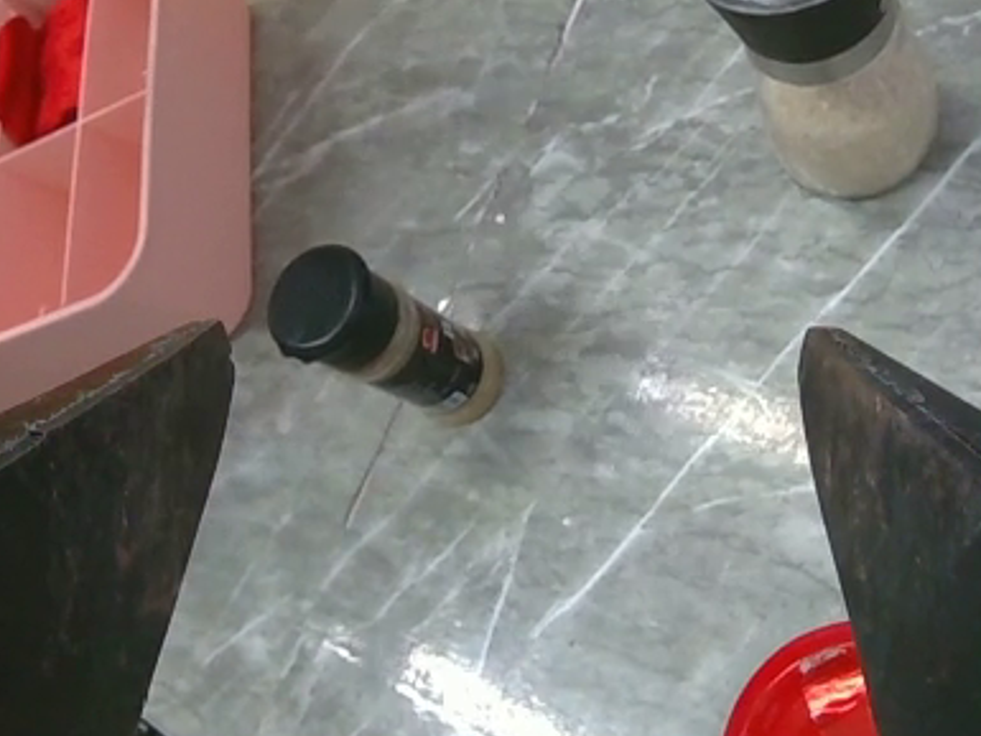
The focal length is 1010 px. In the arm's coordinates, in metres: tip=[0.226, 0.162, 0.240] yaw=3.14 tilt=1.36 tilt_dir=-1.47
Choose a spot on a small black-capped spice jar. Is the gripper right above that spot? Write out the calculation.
Small black-capped spice jar: at (340, 317)
Going straight down, the gripper lands at: (831, 559)
Offset right in the picture ≈ -0.127 m
Offset up in the picture ≈ 0.069 m
Picture right, in the arm's axes = (cos(yaw), sin(yaw)) = (cos(3.14), sin(3.14)) = (-1.000, 0.002)
Picture up, in the arm's axes = (-sin(yaw), cos(yaw)) = (-0.002, -1.000)
Move = offset right × picture right + offset up × picture up = -0.127 × (-1.000, 0.002) + 0.069 × (-0.002, -1.000) = (0.127, -0.069) m
Target = tip + move = (0.226, 0.162) + (0.127, -0.069) = (0.353, 0.093) m
Length of the move = √(0.127² + (-0.069)²) = 0.145 m
Lined up (within 0.02 m)? 0.145 ≥ 0.02, so no
